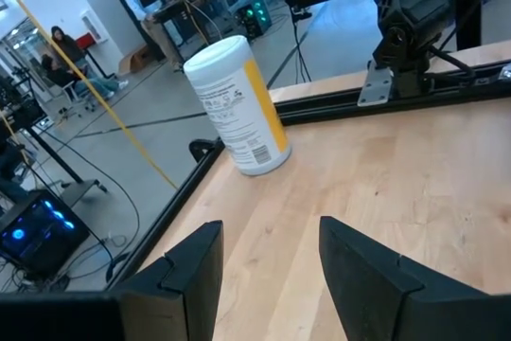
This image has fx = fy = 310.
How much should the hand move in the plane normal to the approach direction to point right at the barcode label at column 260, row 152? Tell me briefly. Shift 21 mm to the right and 84 mm down.
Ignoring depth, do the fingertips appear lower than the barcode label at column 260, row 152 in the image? Yes.
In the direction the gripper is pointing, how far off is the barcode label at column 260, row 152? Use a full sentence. The approach-axis offset between the TCP and the barcode label at column 260, row 152 is 394 mm.
